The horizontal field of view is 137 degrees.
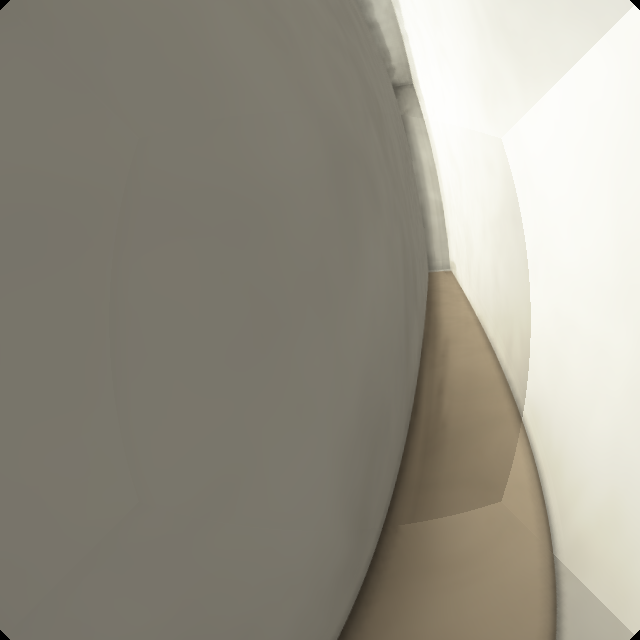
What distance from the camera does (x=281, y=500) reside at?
0.146 meters

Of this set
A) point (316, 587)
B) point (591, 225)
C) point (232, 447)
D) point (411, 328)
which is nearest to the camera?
point (232, 447)

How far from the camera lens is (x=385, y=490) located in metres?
0.471

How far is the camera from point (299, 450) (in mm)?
171

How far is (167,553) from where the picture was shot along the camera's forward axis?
0.067m

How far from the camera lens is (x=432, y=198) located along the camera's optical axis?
4009 mm

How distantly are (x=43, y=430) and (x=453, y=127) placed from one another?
209.6 cm

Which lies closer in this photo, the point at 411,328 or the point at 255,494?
the point at 255,494

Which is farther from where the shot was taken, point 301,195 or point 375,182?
point 375,182

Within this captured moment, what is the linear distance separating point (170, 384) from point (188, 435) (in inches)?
0.90

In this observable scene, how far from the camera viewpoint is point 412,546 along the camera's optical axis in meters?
0.401

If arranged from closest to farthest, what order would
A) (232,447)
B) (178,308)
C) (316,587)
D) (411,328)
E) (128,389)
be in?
(128,389) → (178,308) → (232,447) → (316,587) → (411,328)

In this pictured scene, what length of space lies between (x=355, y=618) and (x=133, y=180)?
2.075ft

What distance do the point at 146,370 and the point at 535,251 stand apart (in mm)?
834

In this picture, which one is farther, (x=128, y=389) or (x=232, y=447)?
(x=232, y=447)

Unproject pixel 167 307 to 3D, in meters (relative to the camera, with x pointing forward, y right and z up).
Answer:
(0.089, -0.057, 0.005)

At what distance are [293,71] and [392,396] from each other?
0.538m

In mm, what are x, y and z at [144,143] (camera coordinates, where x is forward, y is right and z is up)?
(72, -67, 68)

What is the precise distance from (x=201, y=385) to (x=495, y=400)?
1029mm

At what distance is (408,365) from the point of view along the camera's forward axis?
772 mm

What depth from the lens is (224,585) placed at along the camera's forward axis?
87 mm

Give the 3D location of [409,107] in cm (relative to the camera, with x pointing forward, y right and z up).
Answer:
(356.9, 160.7, 381.4)

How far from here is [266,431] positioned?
14.0 cm
